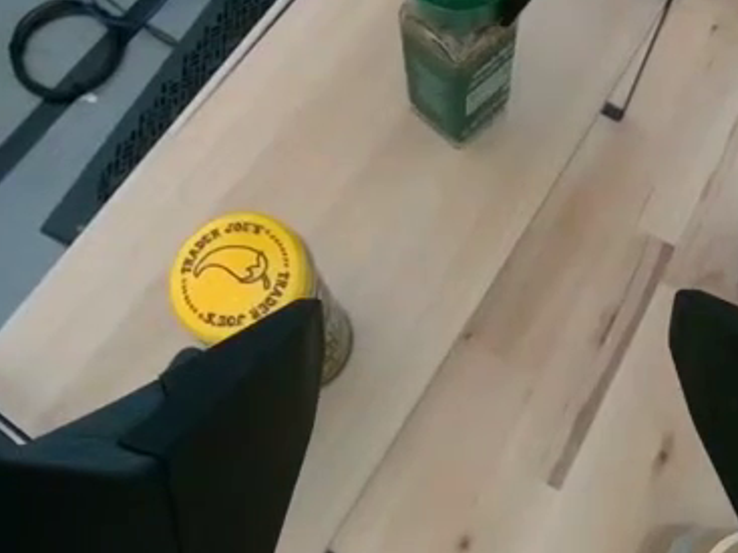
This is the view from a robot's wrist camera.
The distance from the fingertips to the yellow-lidded jar @ (250, 296) is 5.1 in.
In the eye-in-hand camera, the up/down gap between the gripper's aim and the green-lidded jar @ (459, 31) is 1.4 in up.
Counting only the direction the gripper points, the green-lidded jar @ (459, 31) is ahead of the jaw tips by 7.7 in.
